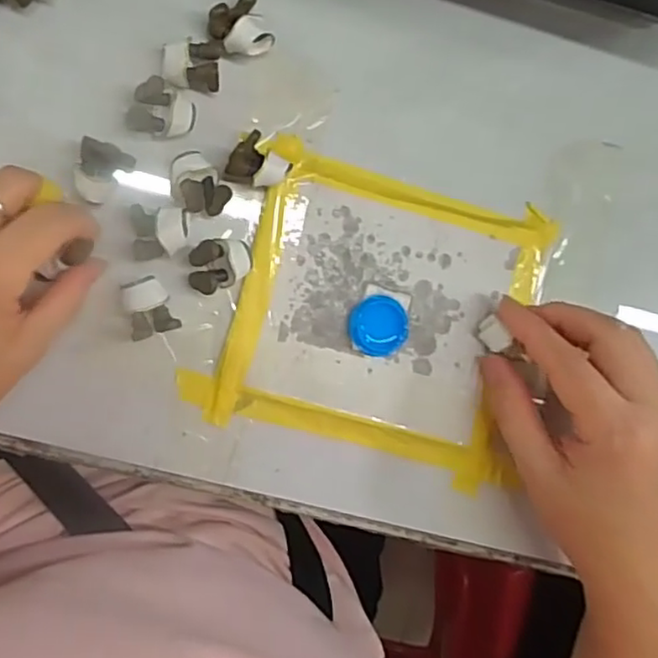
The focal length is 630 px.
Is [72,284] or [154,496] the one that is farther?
[154,496]

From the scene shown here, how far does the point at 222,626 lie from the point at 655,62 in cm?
35.5

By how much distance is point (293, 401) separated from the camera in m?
0.325

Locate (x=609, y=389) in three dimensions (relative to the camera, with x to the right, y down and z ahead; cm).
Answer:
(11.5, 2.3, 30.6)

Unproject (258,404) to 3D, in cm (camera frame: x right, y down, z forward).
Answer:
(-3.7, 3.6, 31.9)

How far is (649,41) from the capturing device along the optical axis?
0.366m

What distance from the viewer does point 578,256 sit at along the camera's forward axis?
377 millimetres

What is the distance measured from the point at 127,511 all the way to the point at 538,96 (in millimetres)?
318

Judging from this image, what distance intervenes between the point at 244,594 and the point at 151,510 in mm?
95

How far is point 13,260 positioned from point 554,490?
0.253 metres

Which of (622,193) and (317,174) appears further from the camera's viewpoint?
(622,193)

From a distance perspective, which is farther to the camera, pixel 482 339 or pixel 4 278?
pixel 482 339

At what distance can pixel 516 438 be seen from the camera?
1.077ft

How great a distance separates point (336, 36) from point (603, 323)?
18.5cm

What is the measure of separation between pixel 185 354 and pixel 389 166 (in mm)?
141

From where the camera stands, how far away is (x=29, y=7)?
0.862 ft

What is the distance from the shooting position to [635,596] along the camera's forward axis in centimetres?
32.1

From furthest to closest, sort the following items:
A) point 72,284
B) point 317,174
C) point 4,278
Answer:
point 317,174, point 72,284, point 4,278

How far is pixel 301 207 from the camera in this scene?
0.313 meters

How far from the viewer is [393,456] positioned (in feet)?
1.128

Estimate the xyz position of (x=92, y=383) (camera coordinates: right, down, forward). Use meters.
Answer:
(-0.114, 0.026, 0.292)

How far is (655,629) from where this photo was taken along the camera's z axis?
32.5 cm

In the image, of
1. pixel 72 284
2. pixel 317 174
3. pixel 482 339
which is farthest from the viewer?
pixel 482 339
